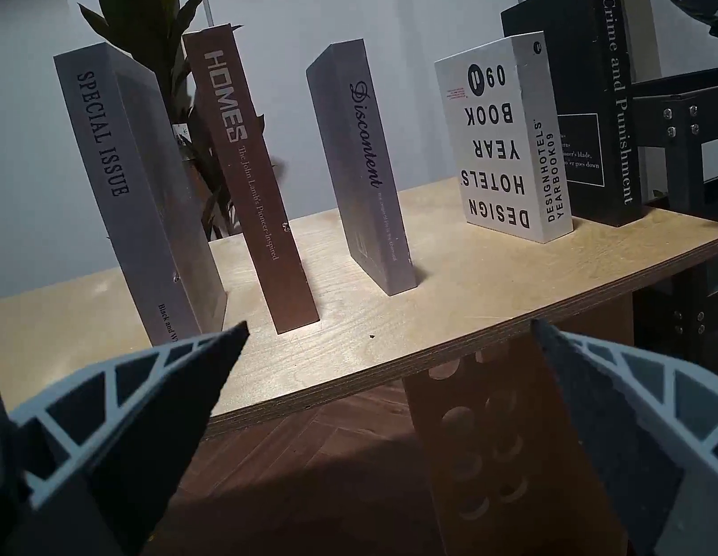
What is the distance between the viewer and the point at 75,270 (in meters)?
1.807

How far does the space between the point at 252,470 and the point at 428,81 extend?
1569 millimetres

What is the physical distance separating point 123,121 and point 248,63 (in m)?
1.632

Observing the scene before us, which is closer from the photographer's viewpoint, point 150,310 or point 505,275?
point 150,310

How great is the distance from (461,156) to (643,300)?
1.014ft

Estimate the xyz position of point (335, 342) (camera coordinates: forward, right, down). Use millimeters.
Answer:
(376, -21, 55)

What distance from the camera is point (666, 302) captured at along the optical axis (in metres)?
0.496

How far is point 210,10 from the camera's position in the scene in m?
1.591

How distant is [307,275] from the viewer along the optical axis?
21.62 inches

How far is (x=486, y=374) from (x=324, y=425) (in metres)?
0.903

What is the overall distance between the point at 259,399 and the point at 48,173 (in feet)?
6.142

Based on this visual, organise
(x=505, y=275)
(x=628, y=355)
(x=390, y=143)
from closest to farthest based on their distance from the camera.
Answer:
(x=628, y=355) < (x=505, y=275) < (x=390, y=143)

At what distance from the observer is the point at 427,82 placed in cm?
171.0

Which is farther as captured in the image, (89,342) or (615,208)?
(89,342)

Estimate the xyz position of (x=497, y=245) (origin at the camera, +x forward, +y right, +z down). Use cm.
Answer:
(48.4, 15.6, -3.4)

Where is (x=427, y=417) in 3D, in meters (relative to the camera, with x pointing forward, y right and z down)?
(0.717, 0.107, 0.229)

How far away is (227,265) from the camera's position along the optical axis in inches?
26.53

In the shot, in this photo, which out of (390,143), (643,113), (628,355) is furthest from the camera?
(390,143)

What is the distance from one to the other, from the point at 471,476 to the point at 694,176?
607 millimetres

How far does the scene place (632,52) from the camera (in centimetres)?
198.3

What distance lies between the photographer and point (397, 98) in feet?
6.072

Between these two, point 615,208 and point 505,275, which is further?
point 615,208

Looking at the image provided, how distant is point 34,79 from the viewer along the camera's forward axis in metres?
1.547
